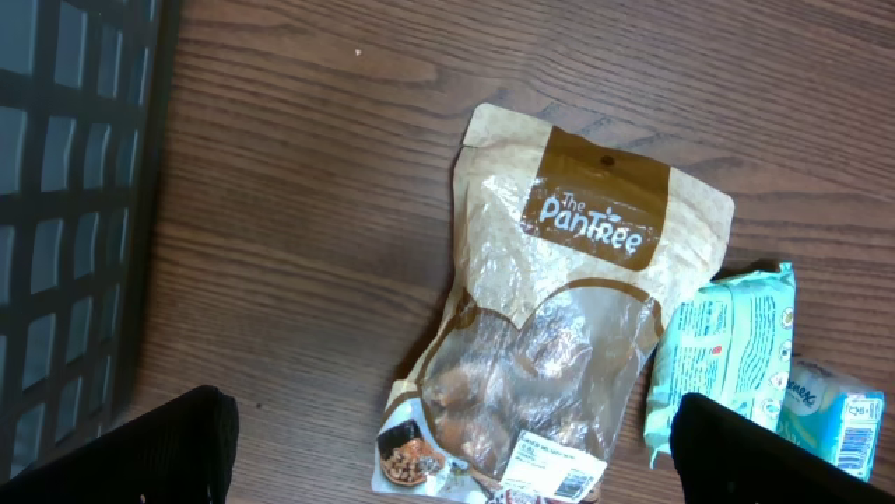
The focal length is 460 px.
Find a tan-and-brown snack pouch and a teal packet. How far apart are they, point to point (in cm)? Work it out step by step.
Tan-and-brown snack pouch: at (592, 230), depth ≈ 23.2 cm
Teal packet: at (725, 345), depth ≈ 25.4 cm
Offset in the image plane ≈ 10.4 cm
Depth offset = 25.4 - 23.2 = 2.2 cm
Straight-line distance = √(offset in the image plane² + depth offset²) = √(10.4² + 2.2²) = 10.6 cm
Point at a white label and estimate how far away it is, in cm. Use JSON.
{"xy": [551, 471], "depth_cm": 24.8}
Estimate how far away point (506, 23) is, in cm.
24.8
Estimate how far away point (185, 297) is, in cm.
26.2
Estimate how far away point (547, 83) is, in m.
0.253
